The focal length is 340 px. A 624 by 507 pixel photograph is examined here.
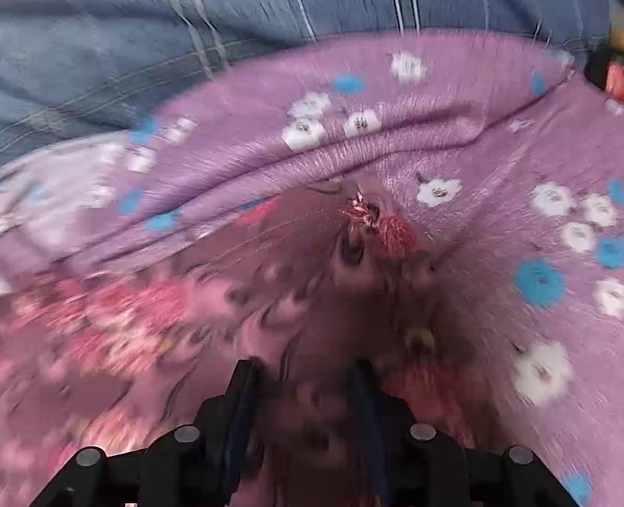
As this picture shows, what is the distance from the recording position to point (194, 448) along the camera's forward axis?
6.7 centimetres

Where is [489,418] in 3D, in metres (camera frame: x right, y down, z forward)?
(0.064, 0.057, 0.098)

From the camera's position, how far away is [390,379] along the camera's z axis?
0.105m

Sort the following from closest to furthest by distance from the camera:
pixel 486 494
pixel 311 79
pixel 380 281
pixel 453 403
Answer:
pixel 486 494, pixel 453 403, pixel 380 281, pixel 311 79

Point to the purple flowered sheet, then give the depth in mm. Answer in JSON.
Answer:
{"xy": [568, 235], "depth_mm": 132}

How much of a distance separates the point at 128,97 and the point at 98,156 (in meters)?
0.051

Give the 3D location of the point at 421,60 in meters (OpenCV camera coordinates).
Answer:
(0.070, -0.125, 0.183)

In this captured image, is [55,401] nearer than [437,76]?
Yes

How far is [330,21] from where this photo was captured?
20.1 cm

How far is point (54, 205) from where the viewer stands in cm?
20.3

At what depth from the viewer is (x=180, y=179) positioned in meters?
0.174

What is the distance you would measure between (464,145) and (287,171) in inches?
3.79

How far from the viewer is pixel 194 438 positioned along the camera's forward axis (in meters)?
0.070

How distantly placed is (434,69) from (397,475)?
0.685 feet

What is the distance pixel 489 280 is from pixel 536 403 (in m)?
0.055

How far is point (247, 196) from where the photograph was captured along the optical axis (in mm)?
158

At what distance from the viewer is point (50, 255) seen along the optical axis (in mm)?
179

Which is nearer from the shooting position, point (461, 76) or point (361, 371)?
point (361, 371)
